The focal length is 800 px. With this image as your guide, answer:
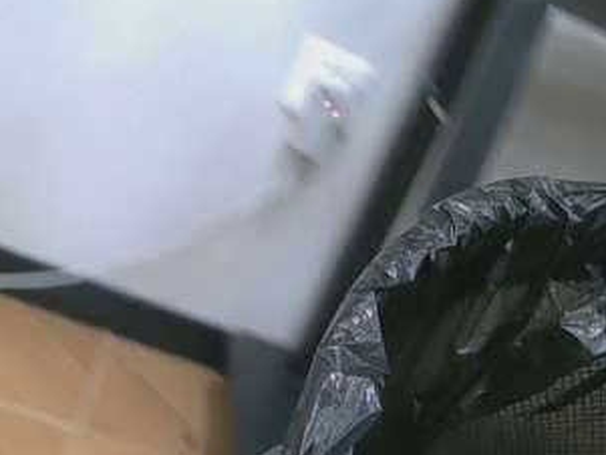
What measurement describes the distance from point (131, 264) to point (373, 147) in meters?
0.332

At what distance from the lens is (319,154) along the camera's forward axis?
3.097 ft

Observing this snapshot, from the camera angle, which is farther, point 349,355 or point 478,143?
point 478,143

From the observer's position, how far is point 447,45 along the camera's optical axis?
2.657 feet

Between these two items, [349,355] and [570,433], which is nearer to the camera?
[349,355]

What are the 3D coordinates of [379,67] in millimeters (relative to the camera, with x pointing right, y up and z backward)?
(88, 184, -944)

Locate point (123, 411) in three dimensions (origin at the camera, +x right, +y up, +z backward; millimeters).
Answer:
(-198, -204, -856)

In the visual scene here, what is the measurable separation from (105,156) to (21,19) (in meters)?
0.178

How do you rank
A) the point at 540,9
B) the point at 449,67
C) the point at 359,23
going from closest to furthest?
the point at 540,9
the point at 449,67
the point at 359,23

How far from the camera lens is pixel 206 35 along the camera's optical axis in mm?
919

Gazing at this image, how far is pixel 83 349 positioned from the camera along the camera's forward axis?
940 millimetres

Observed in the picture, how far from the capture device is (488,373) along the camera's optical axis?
0.855 feet

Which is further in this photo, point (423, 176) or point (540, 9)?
point (423, 176)

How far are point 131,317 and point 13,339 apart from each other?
156mm

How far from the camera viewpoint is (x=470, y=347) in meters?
0.258

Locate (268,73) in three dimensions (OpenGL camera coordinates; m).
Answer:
(-0.041, 0.177, -0.936)

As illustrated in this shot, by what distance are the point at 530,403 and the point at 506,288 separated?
0.132 feet

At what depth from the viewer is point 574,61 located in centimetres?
95.9

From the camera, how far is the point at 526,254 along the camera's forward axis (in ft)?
0.827

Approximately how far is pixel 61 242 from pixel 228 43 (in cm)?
31.8

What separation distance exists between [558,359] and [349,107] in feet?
2.317

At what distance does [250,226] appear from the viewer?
38.82 inches

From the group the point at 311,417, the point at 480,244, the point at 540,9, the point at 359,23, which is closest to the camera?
the point at 311,417
